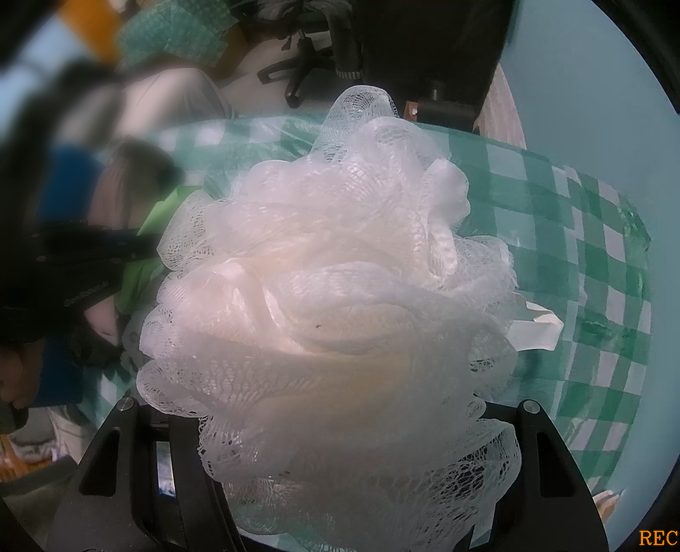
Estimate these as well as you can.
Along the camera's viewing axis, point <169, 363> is 6.9 cm out.
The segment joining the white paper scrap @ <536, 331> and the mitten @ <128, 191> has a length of 34.3 cm.
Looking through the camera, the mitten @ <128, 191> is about 17.9 cm away.
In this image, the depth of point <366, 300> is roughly 6.8 cm.
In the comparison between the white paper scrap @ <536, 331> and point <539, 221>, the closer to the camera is the white paper scrap @ <536, 331>.
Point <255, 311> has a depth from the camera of 7.4 cm.
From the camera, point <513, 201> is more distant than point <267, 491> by 11.2 cm.
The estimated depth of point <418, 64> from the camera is 65.0 cm.
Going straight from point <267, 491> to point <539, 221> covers 24.2 cm.
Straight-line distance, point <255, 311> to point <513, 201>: 20.6 cm.
